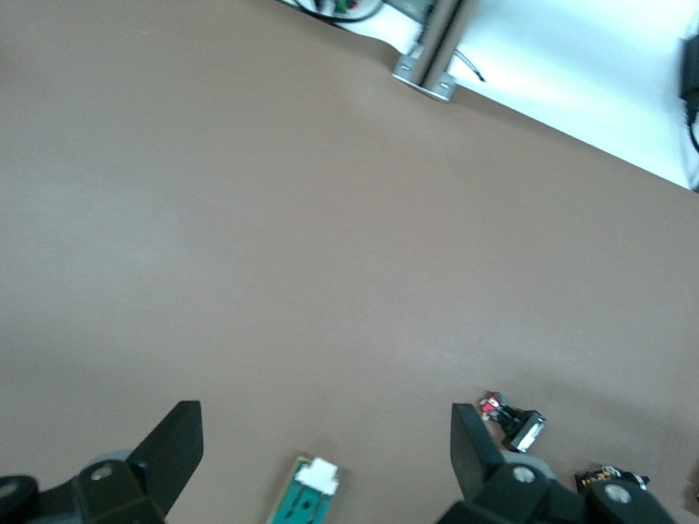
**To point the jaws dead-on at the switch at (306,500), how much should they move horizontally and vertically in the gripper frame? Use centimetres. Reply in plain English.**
To line the gripper up with the switch at (306,500) in its own frame, it should move 3.6 centimetres to the left and 18.7 centimetres down.

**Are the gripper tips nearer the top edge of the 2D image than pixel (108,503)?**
Yes.

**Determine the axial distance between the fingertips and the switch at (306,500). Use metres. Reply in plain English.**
The fingertips would draw level with the switch at (306,500) after a forward move of 0.231 metres.

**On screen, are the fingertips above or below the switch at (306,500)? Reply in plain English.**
In the frame, the fingertips are above the switch at (306,500).

